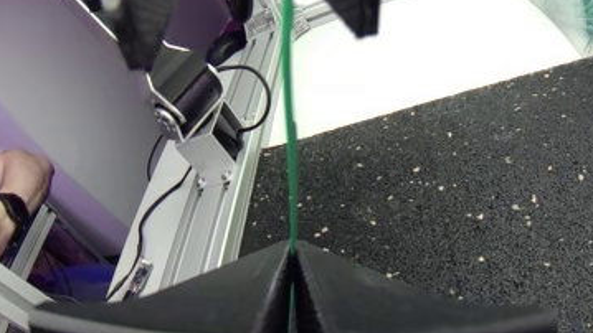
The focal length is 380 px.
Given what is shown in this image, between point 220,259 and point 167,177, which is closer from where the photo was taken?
point 220,259

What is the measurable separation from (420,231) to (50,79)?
148.4 cm

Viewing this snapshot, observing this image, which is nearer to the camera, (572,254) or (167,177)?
(572,254)

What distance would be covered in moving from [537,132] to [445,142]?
97 millimetres

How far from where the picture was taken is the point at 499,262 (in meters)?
0.25

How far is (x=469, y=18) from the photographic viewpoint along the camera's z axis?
1.645 ft

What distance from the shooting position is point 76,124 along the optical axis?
1345mm

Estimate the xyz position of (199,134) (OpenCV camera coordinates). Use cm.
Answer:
(-11.1, -3.6, 41.8)

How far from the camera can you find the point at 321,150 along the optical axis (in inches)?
17.21

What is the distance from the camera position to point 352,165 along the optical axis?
15.62 inches

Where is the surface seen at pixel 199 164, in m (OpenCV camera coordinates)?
(-0.118, -0.003, 0.445)

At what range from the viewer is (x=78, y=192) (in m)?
1.32

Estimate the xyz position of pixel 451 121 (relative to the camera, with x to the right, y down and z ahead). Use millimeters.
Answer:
(164, -47, 371)

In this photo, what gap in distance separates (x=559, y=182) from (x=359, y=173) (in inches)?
7.88

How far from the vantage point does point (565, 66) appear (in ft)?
1.10

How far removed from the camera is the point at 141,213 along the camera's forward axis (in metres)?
0.55

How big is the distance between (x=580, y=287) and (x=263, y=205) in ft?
1.07

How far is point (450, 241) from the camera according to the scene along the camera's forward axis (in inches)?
11.31

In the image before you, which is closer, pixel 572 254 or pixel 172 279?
pixel 572 254

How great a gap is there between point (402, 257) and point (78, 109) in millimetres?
1485

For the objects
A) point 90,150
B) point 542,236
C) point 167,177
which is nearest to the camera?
point 542,236

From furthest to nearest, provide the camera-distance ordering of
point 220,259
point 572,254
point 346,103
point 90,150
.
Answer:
point 90,150, point 346,103, point 220,259, point 572,254

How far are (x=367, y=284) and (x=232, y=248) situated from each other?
33.7 cm
